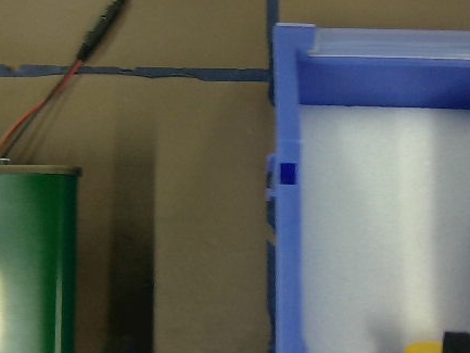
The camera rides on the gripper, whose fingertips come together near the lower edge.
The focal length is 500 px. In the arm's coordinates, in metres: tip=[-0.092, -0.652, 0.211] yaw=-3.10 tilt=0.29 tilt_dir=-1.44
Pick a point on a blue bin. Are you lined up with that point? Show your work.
Blue bin: at (331, 66)
Going straight down, the gripper lands at: (280, 317)
Offset right in the image ≈ 0.039 m
Offset up in the image ≈ 0.145 m
Image right, in the arm's axes = (cos(yaw), sin(yaw)) = (cos(-3.10), sin(-3.10)) = (-0.999, -0.042)
Image up, in the arm's axes = (-sin(yaw), cos(yaw)) = (0.042, -0.999)
Move = offset right × image right + offset up × image up = 0.039 × (-0.999, -0.042) + 0.145 × (0.042, -0.999) = (-0.033, -0.146) m
Target = tip + move = (-0.092, -0.652) + (-0.033, -0.146) = (-0.125, -0.798) m
Distance to move = √((-0.033)² + (-0.146)²) = 0.150 m
Lined up (within 0.02 m)? 0.150 ≥ 0.02, so no
